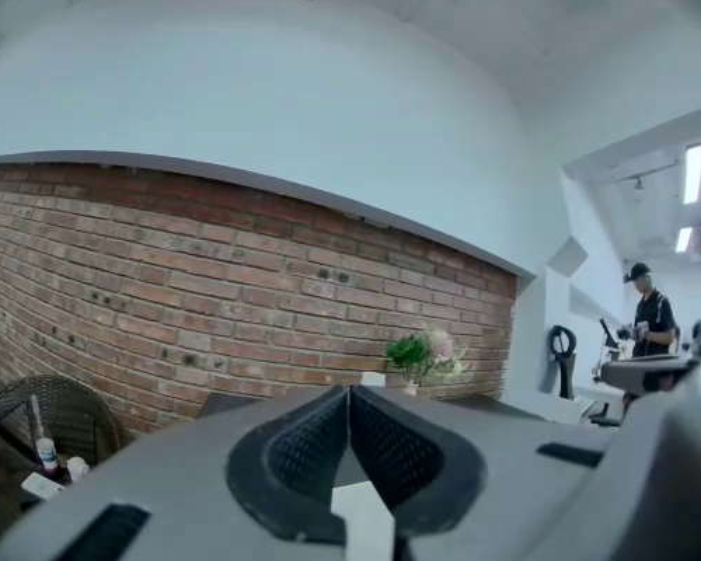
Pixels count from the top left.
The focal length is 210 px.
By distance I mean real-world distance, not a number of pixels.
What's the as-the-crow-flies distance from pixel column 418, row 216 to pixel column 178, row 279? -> The distance is about 81.7 centimeters.
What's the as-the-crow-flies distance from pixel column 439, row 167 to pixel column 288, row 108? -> The distance is about 60.2 centimeters.
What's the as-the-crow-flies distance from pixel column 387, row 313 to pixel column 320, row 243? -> The distance is about 35.8 centimeters.
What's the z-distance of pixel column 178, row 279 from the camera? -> About 55.5 centimeters.
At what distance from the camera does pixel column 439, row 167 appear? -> Looks like 75.4 centimeters.
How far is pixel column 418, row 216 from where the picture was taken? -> 69.8 centimeters, roughly.
